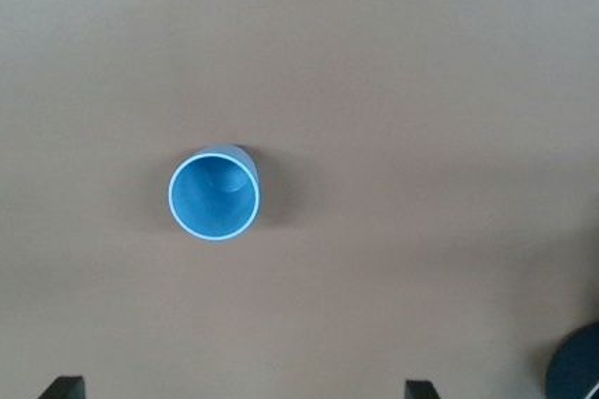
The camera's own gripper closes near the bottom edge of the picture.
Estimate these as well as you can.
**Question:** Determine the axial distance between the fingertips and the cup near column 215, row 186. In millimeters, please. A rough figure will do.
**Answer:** 414 millimetres

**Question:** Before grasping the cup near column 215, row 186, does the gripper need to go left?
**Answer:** yes

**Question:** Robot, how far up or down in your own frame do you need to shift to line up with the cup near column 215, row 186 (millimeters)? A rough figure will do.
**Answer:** up 23 millimetres

